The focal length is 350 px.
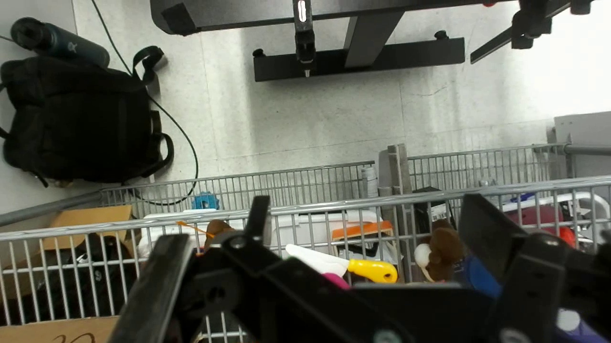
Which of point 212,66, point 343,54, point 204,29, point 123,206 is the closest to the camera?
point 204,29

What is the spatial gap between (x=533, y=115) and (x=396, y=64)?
46.6 cm

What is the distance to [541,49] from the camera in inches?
42.06

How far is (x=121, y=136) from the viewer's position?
3.090 feet

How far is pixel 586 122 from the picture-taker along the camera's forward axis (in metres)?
0.885

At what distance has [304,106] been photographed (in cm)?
112.2

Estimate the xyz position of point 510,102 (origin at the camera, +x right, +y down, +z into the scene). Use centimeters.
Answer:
(63.6, -21.3, 108.6)

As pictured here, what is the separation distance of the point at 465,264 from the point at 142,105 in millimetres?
976

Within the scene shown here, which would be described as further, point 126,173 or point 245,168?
point 245,168

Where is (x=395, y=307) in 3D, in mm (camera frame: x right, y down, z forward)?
(24, 36, 92)

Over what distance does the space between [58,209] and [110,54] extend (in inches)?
20.71

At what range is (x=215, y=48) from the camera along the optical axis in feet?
3.655

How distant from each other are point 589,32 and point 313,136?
0.885 metres

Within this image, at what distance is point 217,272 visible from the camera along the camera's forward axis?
109 mm

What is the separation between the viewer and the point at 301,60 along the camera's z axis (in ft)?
1.322

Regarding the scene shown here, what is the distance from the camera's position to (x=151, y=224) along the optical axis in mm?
424

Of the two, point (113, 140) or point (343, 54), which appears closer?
point (113, 140)

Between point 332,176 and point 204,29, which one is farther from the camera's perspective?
point 332,176

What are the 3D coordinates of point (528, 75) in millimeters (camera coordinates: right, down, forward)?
(686, -294, 1076)

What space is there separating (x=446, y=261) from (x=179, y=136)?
38.27 inches

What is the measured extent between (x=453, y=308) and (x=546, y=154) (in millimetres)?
1156

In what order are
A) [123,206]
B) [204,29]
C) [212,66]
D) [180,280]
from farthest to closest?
1. [212,66]
2. [123,206]
3. [204,29]
4. [180,280]

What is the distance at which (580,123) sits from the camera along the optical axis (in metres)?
0.904
